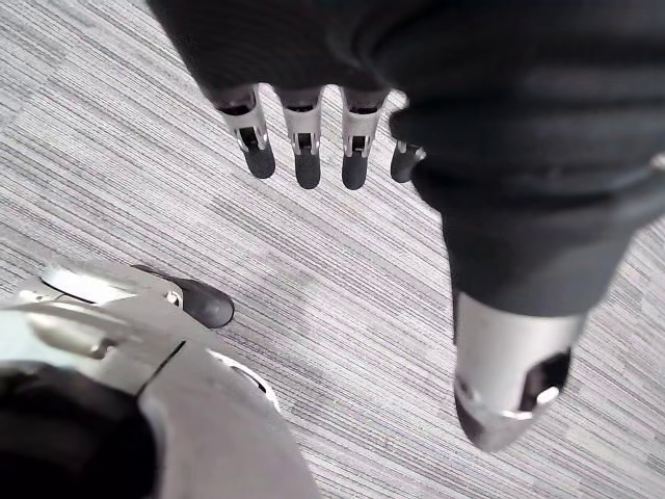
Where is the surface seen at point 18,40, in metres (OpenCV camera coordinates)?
(-0.522, -0.352, 0.489)

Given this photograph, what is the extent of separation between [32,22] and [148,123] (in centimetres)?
24.1

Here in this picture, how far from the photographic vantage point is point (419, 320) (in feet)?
2.068

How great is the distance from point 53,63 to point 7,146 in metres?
0.150

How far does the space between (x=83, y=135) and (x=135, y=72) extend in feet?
0.444

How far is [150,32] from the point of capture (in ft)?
1.758

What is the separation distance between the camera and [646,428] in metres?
0.742

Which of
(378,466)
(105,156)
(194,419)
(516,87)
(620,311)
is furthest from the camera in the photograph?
(620,311)

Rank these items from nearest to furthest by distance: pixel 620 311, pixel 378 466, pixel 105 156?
pixel 105 156 < pixel 378 466 < pixel 620 311

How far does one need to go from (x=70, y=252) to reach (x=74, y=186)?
0.338 feet

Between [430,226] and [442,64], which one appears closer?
[442,64]

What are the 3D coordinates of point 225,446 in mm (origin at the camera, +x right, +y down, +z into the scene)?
(-43, 69, 117)

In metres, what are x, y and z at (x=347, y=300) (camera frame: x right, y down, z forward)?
(0.007, 0.077, 0.598)

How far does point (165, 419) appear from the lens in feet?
0.372

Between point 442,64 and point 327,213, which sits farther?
point 327,213

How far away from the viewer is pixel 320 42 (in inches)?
2.95

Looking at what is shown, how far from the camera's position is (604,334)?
2.435 feet

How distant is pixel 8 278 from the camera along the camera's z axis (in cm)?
46.4

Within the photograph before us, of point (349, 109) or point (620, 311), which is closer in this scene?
point (349, 109)

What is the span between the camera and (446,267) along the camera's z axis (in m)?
0.657

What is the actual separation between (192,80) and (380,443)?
72.5 centimetres

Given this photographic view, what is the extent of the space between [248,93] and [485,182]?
10.2 cm

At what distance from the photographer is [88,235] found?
49.4cm
